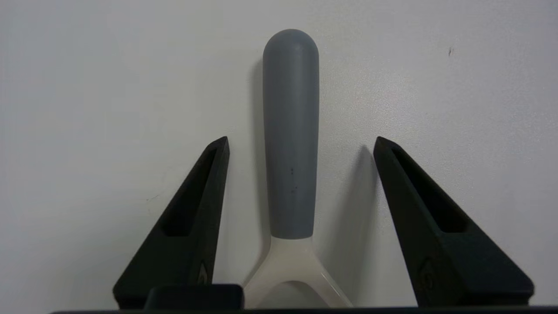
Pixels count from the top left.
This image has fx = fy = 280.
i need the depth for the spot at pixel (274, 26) 13.5 cm
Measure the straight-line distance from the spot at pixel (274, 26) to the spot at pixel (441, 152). 10.0 cm
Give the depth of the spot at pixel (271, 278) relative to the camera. 11.5 cm
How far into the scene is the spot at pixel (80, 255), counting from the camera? 12.5 cm
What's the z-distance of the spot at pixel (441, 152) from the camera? 13.3 cm
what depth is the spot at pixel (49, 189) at 12.6 cm
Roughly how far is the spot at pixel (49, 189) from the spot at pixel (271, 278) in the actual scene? 10.8 cm
